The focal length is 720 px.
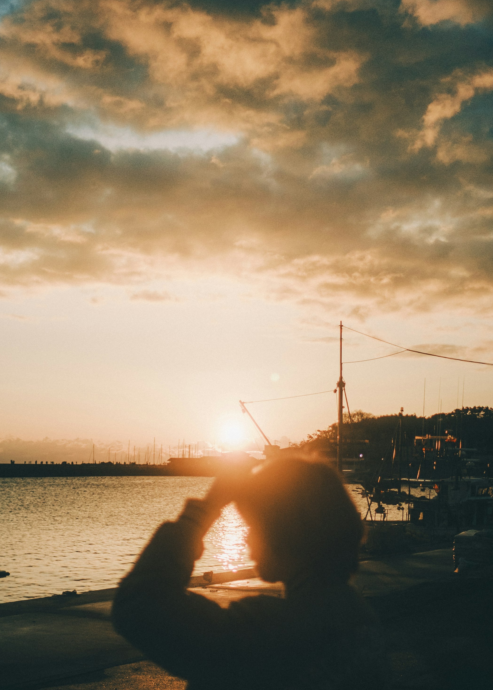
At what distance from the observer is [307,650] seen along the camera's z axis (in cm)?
167

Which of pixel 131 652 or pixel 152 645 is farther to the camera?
pixel 131 652

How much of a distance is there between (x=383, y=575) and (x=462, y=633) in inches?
337

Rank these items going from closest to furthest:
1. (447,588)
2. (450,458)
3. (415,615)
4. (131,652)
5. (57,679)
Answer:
(57,679), (131,652), (415,615), (447,588), (450,458)

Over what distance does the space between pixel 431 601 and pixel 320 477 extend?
12.7 meters

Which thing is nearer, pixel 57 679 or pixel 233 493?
pixel 233 493

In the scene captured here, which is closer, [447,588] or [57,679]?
[57,679]

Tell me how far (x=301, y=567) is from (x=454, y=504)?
40.7 m

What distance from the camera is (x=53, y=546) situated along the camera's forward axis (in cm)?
4575

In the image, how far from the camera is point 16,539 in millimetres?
49852

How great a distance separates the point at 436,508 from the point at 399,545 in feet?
43.2

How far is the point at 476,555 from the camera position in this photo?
19864 millimetres

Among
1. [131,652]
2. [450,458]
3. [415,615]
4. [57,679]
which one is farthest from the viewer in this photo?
[450,458]

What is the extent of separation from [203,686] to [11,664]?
307 inches

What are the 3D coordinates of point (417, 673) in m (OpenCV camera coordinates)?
(1.98, 3.83, 8.13)

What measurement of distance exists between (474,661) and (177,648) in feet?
27.0

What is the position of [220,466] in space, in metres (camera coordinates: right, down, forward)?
(-0.07, 0.36, 2.08)

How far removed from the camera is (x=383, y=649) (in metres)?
1.85

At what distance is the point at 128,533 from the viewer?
56.5 metres

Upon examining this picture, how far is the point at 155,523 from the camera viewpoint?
73117 millimetres

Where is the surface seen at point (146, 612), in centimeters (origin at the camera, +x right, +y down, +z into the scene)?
(-24, 65, 171)

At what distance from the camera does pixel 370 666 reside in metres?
1.77

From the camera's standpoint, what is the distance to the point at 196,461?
343 centimetres
